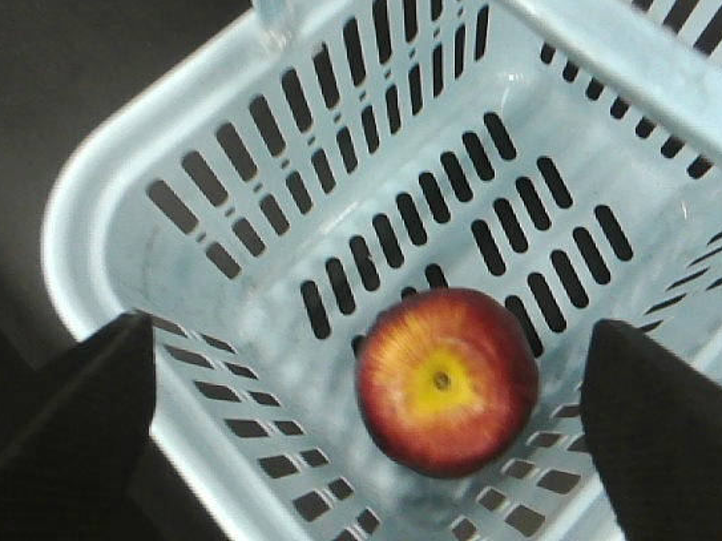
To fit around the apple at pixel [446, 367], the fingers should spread 8 centimetres.
